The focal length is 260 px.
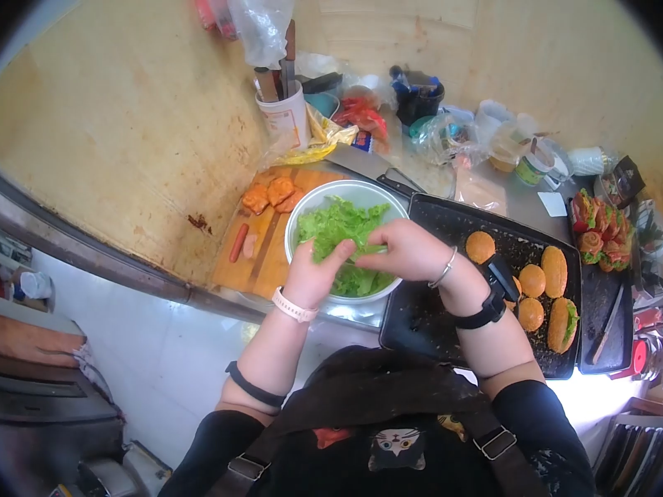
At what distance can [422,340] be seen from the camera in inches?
20.45

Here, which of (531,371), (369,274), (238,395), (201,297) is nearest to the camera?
(531,371)

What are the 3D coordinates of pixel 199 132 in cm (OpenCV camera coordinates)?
(-28.0, -25.1, 45.4)

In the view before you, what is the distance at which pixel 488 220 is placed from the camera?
60.7cm

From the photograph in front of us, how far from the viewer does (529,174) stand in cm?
60.5

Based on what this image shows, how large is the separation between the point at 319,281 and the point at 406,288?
0.31 m

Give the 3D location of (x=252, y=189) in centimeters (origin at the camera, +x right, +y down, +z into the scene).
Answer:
(-22.4, -17.0, 68.7)

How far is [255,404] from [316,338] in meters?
0.99

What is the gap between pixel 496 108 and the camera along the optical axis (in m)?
0.66

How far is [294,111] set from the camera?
0.62 m

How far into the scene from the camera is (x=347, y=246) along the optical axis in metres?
0.32

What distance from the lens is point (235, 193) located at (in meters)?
0.65

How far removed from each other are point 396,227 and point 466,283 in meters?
0.11

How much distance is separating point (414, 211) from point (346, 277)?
271 millimetres

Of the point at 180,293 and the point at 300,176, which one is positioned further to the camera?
the point at 300,176

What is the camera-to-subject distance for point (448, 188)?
0.63 meters

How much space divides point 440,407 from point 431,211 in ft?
1.66

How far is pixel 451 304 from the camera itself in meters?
0.29

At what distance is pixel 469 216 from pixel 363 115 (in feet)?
1.32

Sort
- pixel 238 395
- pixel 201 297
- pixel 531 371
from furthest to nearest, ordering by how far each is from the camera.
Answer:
1. pixel 201 297
2. pixel 238 395
3. pixel 531 371

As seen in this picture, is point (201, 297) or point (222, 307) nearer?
point (201, 297)

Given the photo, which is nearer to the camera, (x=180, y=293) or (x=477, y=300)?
(x=477, y=300)

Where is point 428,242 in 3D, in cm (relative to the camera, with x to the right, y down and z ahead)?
(11.1, -0.8, 27.9)
